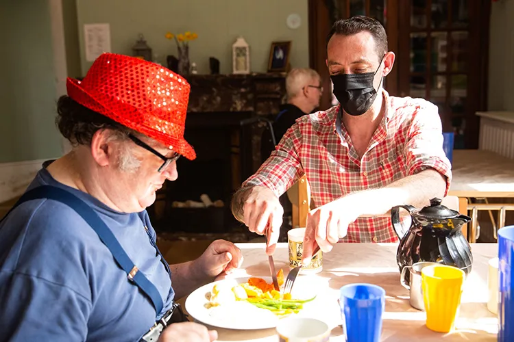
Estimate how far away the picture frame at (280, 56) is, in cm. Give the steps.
Endpoints: (280, 41), (278, 72)
Real size: about 27.3 cm
Size in pixels = sqrt((280 - 278)^2 + (72 - 41)^2) = 31 px
Focal length: about 510 px
Depth = focal length * real size / size in pixels = 510 * 27.3 / 31 = 449.1 cm
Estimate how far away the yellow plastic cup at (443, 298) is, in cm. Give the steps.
Endpoints: (444, 265), (433, 331)
Real size: about 13.0 cm
Size in pixels = sqrt((444 - 433)^2 + (331 - 265)^2) = 67 px
Depth = focal length * real size / size in pixels = 510 * 13.0 / 67 = 99.0 cm
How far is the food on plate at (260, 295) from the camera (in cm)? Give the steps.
Endpoints: (213, 285), (315, 297)
Real size: about 23.2 cm
Size in pixels = sqrt((315 - 213)^2 + (297 - 285)^2) = 103 px
Depth = focal length * real size / size in pixels = 510 * 23.2 / 103 = 114.9 cm
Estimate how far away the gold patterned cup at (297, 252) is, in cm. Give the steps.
Endpoints: (305, 227), (305, 274)
Real size: about 12.5 cm
Size in pixels = 274 - 227 = 47 px
Depth = focal length * real size / size in pixels = 510 * 12.5 / 47 = 135.6 cm
